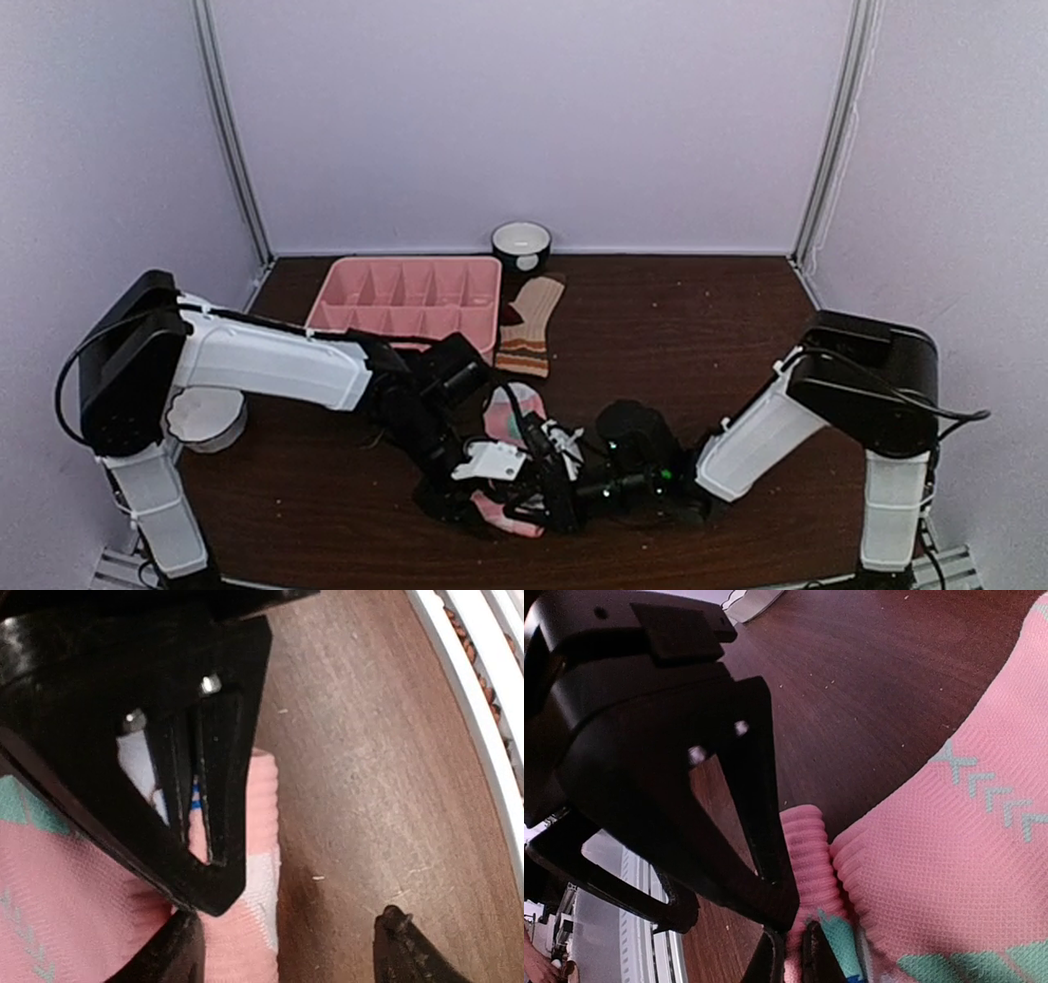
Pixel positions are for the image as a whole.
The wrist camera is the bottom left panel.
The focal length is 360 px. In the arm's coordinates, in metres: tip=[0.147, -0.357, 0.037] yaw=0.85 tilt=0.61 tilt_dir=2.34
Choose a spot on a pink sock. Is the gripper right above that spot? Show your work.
Pink sock: pixel (34, 899)
Going straight down, the gripper lands at: (284, 897)
Gap right in the image ~ -0.093 m
Gap up in the image ~ -0.005 m
Image right, in the arm's axes = (cos(yaw), sin(yaw)) = (cos(0.85), sin(0.85)) = (0.660, 0.751)
Image up, in the arm's axes = (-sin(yaw), cos(yaw)) = (-0.751, 0.660)
Move = gap right * image right + gap up * image up = -0.093 * (0.660, 0.751) + (-0.005) * (-0.751, 0.660) = (-0.058, -0.073) m
Goal = tip + move = (0.147, -0.357) + (-0.058, -0.073) = (0.089, -0.430) m
Distance to move = sqrt((-0.058)**2 + (-0.073)**2) = 0.093 m
Lined up (within 0.02 m)? 0.093 >= 0.02, so no
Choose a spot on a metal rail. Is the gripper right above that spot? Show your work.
Metal rail: pixel (510, 695)
Going straight down, the gripper lands at: (284, 897)
Gap right in the image ~ 0.108 m
Gap up in the image ~ 0.083 m
Image right, in the arm's axes = (cos(yaw), sin(yaw)) = (cos(0.85), sin(0.85)) = (0.660, 0.751)
Image up, in the arm's axes = (-sin(yaw), cos(yaw)) = (-0.751, 0.660)
Move = gap right * image right + gap up * image up = 0.108 * (0.660, 0.751) + 0.083 * (-0.751, 0.660) = (0.009, 0.136) m
Goal = tip + move = (0.147, -0.357) + (0.009, 0.136) = (0.156, -0.221) m
Distance to move = sqrt(0.009**2 + 0.136**2) = 0.136 m
Lined up (within 0.02 m)? 0.136 >= 0.02, so no
